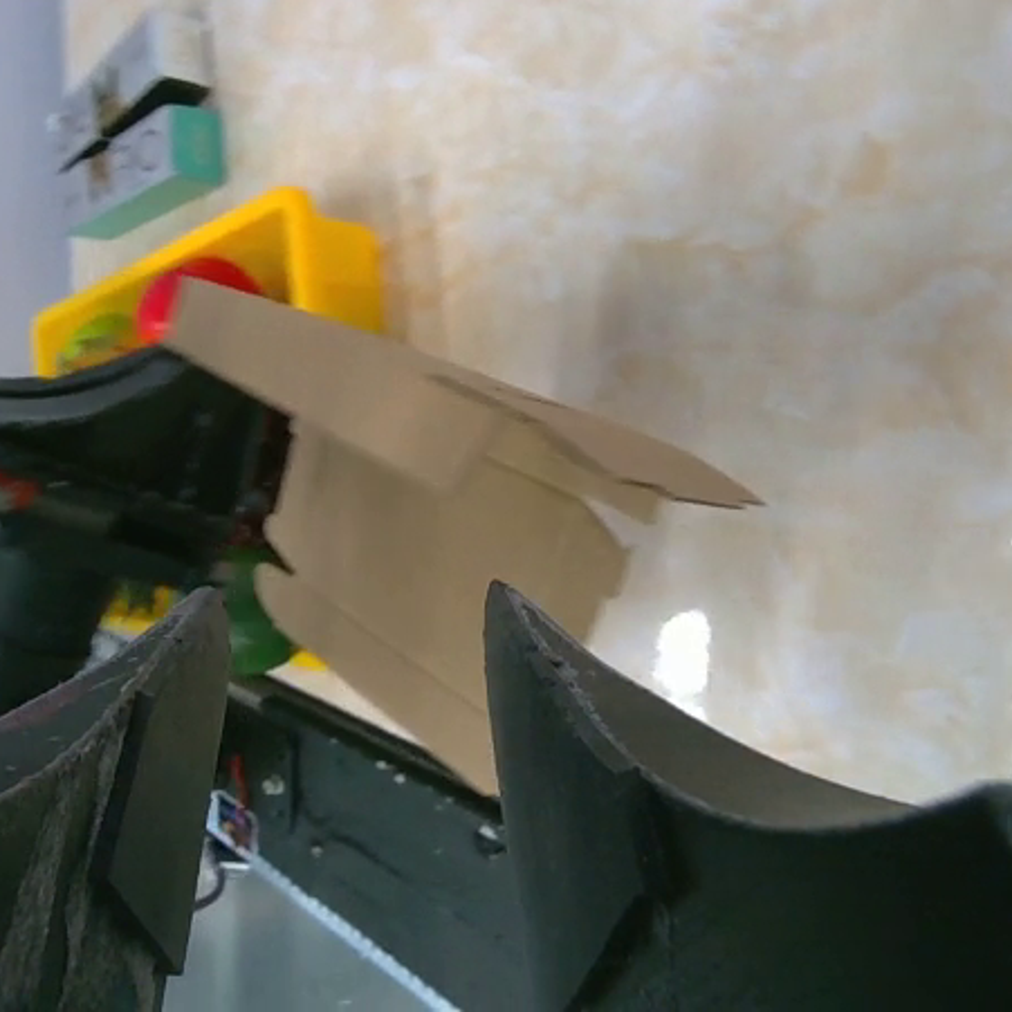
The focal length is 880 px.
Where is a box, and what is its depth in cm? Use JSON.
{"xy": [162, 164], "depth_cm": 56.9}
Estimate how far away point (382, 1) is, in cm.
46.3
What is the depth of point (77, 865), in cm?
7.1
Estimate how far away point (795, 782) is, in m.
0.072
